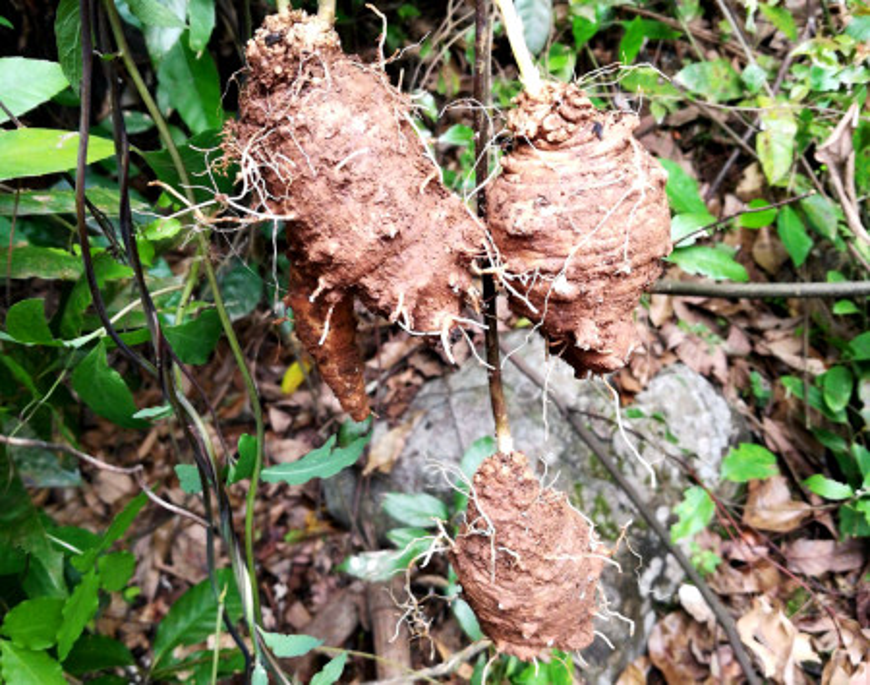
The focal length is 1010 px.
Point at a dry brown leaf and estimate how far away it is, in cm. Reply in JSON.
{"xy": [774, 506], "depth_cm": 88.3}
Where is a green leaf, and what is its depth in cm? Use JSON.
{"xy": [318, 463], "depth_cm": 53.4}
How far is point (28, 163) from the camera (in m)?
0.475
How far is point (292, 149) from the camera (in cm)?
46.5
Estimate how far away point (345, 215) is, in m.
0.465
